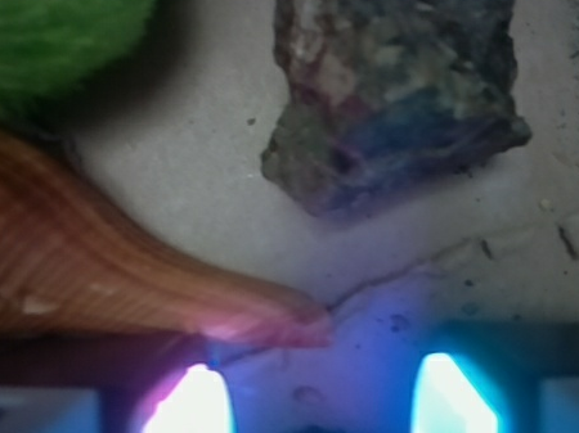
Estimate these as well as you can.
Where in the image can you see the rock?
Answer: (396, 67)
